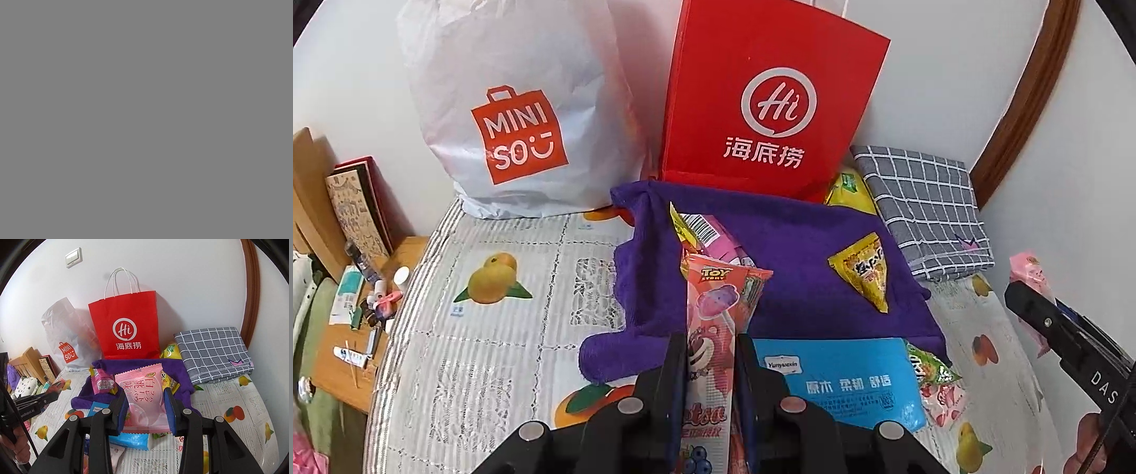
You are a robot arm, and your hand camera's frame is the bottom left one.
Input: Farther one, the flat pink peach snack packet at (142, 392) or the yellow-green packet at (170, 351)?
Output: the yellow-green packet
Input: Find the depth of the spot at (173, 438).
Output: 210 mm
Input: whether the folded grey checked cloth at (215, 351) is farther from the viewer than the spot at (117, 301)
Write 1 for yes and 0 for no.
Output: 1
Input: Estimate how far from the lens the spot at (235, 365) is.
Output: 326 mm
